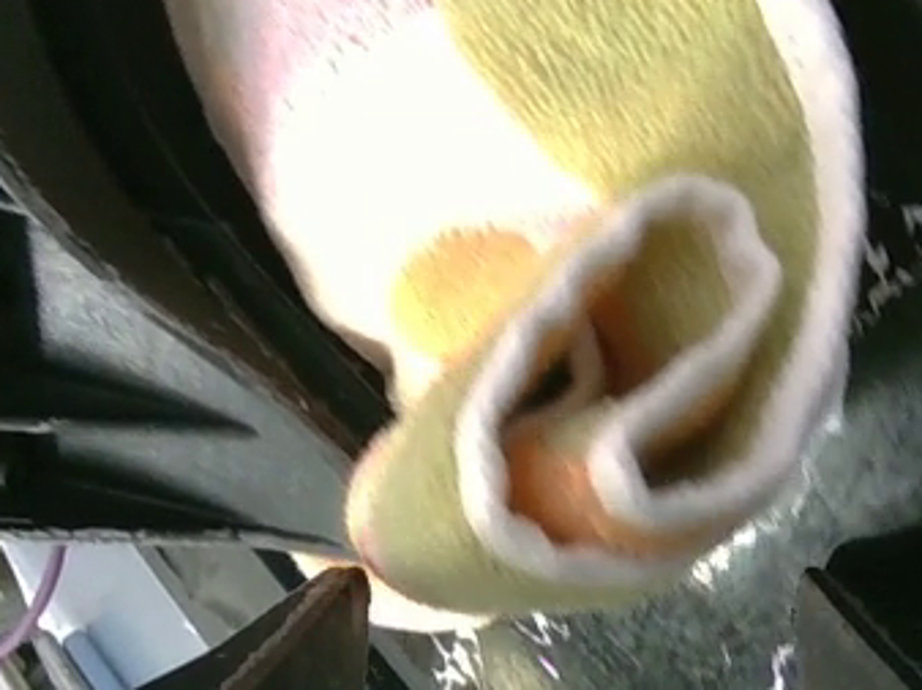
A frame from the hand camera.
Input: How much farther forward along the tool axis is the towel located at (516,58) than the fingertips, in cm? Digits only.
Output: 2.8
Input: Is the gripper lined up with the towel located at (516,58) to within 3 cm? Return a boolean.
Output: False
